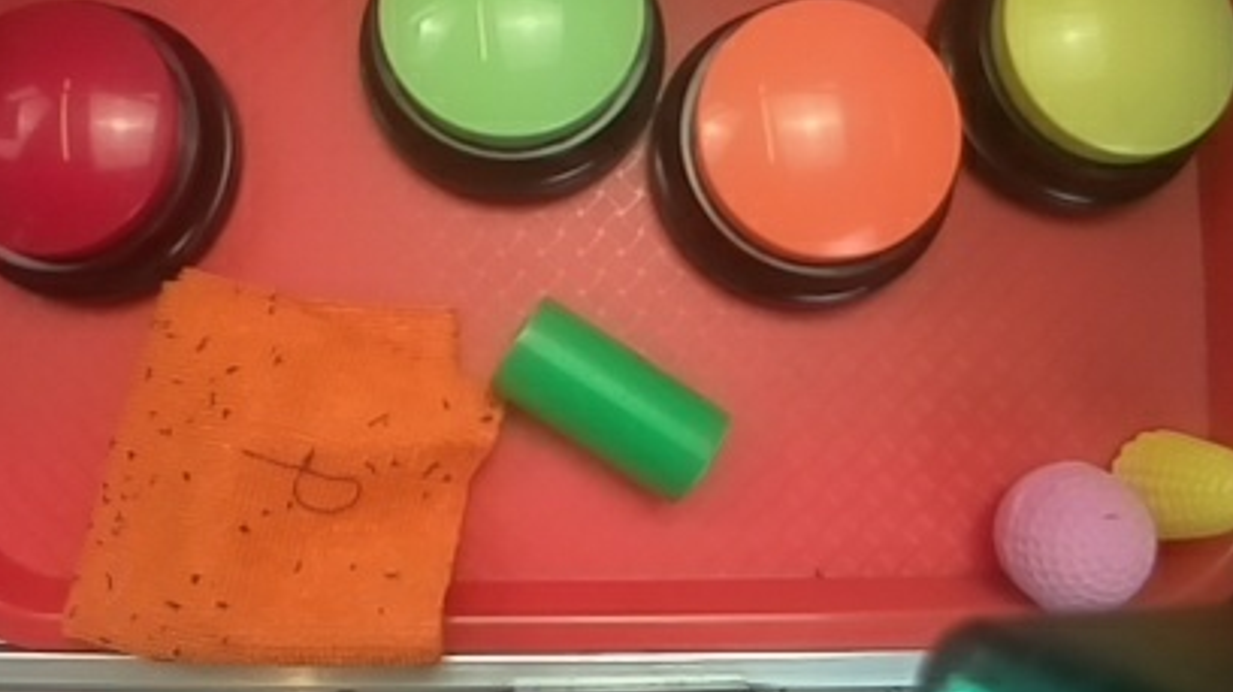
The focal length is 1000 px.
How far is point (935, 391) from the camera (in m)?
0.29
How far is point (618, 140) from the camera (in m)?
0.28
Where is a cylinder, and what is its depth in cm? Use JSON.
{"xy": [614, 394], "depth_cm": 26.2}
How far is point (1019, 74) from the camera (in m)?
0.26
